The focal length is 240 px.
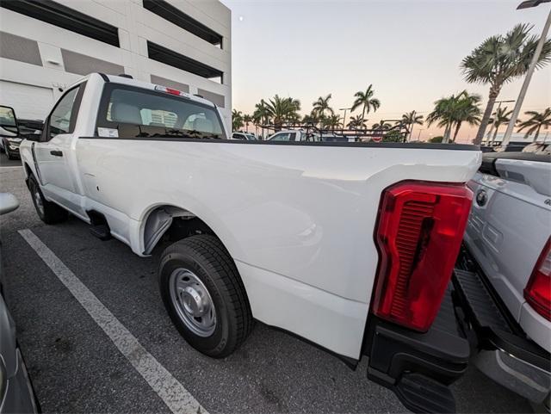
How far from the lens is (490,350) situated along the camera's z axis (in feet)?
3.63

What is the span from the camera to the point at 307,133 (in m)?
7.91

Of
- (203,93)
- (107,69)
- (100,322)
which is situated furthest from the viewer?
(203,93)

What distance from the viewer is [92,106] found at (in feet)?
7.93

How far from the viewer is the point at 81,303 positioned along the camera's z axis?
87.9 inches

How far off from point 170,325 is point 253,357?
31.5 inches

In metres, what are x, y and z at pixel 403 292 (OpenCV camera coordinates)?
(0.52, 0.35, 0.95)

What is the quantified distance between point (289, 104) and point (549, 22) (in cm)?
3226

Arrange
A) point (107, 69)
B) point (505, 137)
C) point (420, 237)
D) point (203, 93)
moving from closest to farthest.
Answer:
point (420, 237) < point (505, 137) < point (107, 69) < point (203, 93)

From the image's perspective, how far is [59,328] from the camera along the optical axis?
194 cm

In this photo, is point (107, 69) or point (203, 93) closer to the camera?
point (107, 69)

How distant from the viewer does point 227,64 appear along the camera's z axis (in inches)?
1008

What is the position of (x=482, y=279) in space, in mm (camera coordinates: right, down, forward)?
(1365, 477, 1552)

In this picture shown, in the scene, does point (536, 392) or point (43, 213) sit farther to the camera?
point (43, 213)

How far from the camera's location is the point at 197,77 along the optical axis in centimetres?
2238

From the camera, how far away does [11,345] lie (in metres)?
1.02

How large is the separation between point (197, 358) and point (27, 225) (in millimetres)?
4229

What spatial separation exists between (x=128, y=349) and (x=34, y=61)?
19290 mm

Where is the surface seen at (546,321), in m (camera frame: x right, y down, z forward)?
(1.13, 0.48, 0.99)

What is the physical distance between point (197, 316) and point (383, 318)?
1330 mm

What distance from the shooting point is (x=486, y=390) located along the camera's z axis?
1.59m

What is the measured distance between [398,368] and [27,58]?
67.8ft

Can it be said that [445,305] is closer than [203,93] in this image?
Yes
